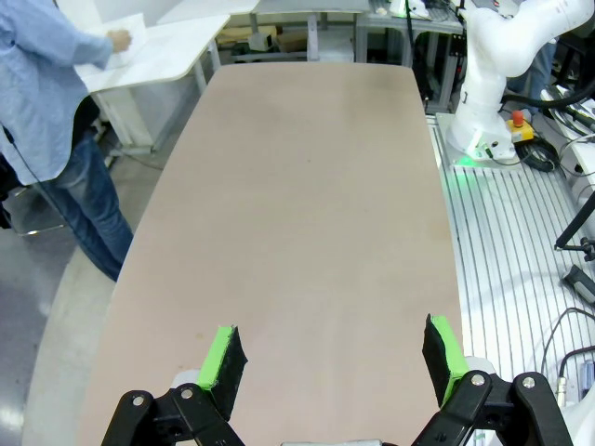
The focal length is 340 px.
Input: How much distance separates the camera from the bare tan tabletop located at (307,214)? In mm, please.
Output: 620 mm
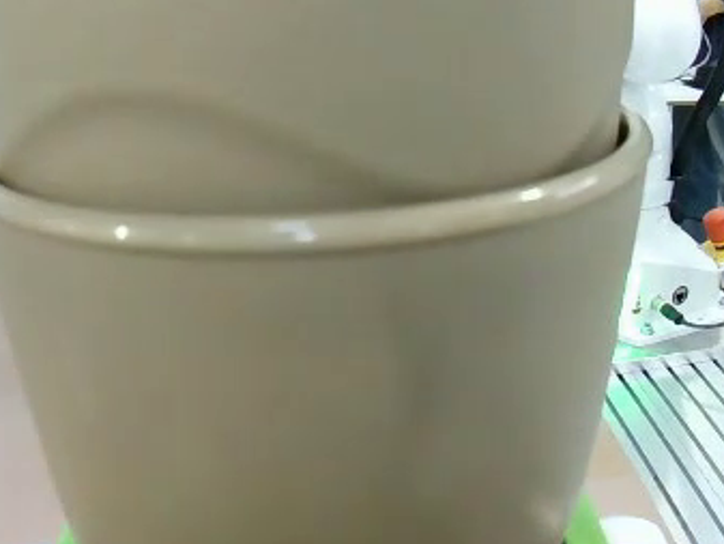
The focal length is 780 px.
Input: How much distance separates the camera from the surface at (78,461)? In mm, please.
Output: 76 mm
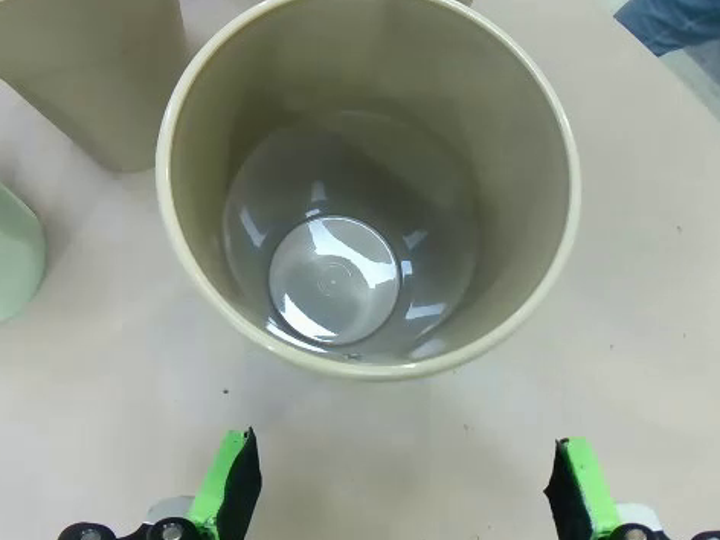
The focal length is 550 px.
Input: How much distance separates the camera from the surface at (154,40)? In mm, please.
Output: 168 mm
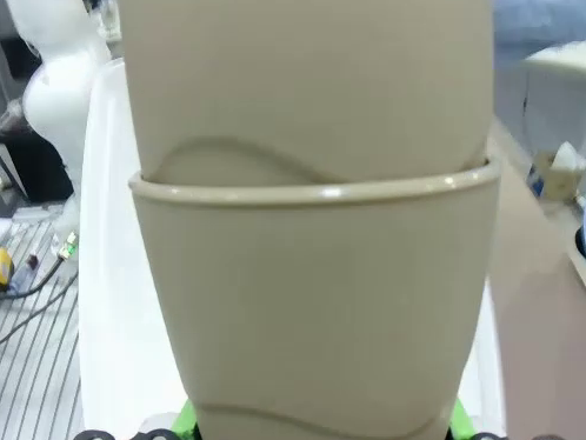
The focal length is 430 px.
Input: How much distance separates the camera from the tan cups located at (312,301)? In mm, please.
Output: 62 mm
